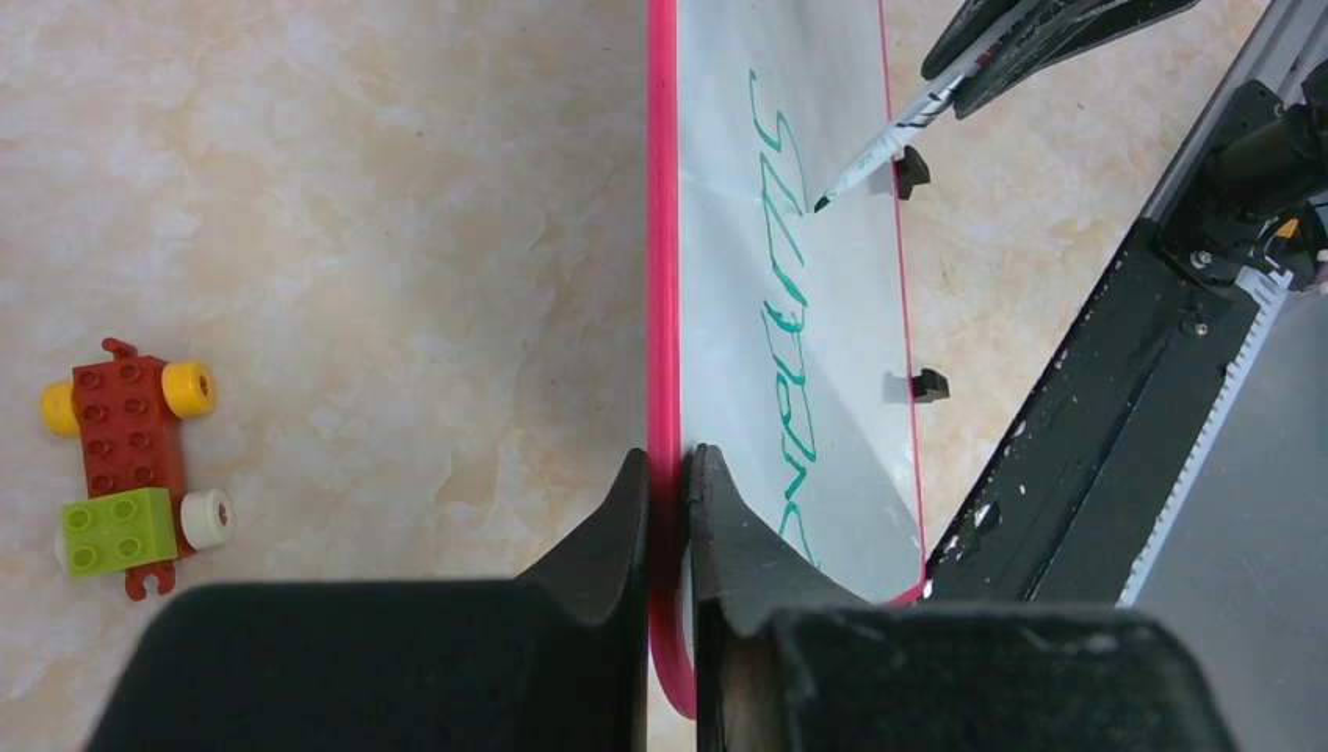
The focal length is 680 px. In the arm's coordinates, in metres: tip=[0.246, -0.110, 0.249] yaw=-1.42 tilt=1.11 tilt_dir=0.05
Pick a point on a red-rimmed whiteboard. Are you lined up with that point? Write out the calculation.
Red-rimmed whiteboard: at (782, 367)
Spot straight below the gripper: (597, 505)
Error right in the image ≈ 0.042 m
Error up in the image ≈ 0.034 m
Image right, in the arm's axes = (cos(yaw), sin(yaw)) = (cos(-1.42), sin(-1.42)) = (0.150, -0.989)
Image up, in the arm's axes = (-sin(yaw), cos(yaw)) = (0.989, 0.150)
Move = error right × image right + error up × image up = 0.042 × (0.150, -0.989) + 0.034 × (0.989, 0.150) = (0.040, -0.036) m
Target = tip + move = (0.246, -0.110) + (0.040, -0.036) = (0.286, -0.146) m
Distance to move = √(0.040² + (-0.036)²) = 0.054 m
Lined up (within 0.02 m)? 0.054 ≥ 0.02, so no
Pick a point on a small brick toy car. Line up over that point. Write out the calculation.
Small brick toy car: at (144, 524)
Spot straight below the gripper: (597, 505)
Error right in the image ≈ -0.196 m
Error up in the image ≈ -0.012 m
Image right, in the arm's axes = (cos(yaw), sin(yaw)) = (cos(-1.42), sin(-1.42)) = (0.150, -0.989)
Image up, in the arm's axes = (-sin(yaw), cos(yaw)) = (0.989, 0.150)
Move = error right × image right + error up × image up = -0.196 × (0.150, -0.989) + (-0.012) × (0.989, 0.150) = (-0.041, 0.192) m
Target = tip + move = (0.246, -0.110) + (-0.041, 0.192) = (0.205, 0.082) m
Distance to move = √((-0.041)² + 0.192²) = 0.196 m
Lined up before the move (within 0.02 m)? 0.196 ≥ 0.02, so no
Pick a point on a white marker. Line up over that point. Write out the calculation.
White marker: at (929, 105)
Spot straight below the gripper: (597, 505)
Error right in the image ≈ 0.089 m
Error up in the image ≈ 0.121 m
Image right, in the arm's axes = (cos(yaw), sin(yaw)) = (cos(-1.42), sin(-1.42)) = (0.150, -0.989)
Image up, in the arm's axes = (-sin(yaw), cos(yaw)) = (0.989, 0.150)
Move = error right × image right + error up × image up = 0.089 × (0.150, -0.989) + 0.121 × (0.989, 0.150) = (0.133, -0.070) m
Target = tip + move = (0.246, -0.110) + (0.133, -0.070) = (0.379, -0.180) m
Distance to move = √(0.133² + (-0.070)²) = 0.150 m
Lined up before the move (within 0.02 m)? 0.150 ≥ 0.02, so no
